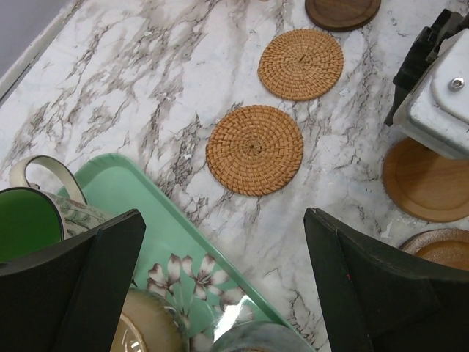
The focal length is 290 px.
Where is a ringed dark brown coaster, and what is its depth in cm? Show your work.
Location: (334, 15)
Opposite edges: (308, 15), (374, 15)
Size in the image = 374 - 308 = 66 px
Actual size ~ 7.7 cm
Distance from the camera = focal length * actual size / size in the image = 290 * 7.7 / 66 = 33.8 cm
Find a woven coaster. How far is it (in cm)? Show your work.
Location: (254, 147)
Opposite edges: (211, 135), (299, 164)
Size in the image = sqrt((299 - 211)**2 + (164 - 135)**2) = 93 px
Actual size ~ 10.5 cm
Distance from the camera = focal length * actual size / size in the image = 290 * 10.5 / 93 = 32.7 cm
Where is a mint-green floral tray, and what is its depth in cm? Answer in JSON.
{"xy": [179, 267], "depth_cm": 29.5}
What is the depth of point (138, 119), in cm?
36.4
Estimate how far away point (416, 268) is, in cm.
7.2
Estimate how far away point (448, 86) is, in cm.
12.5
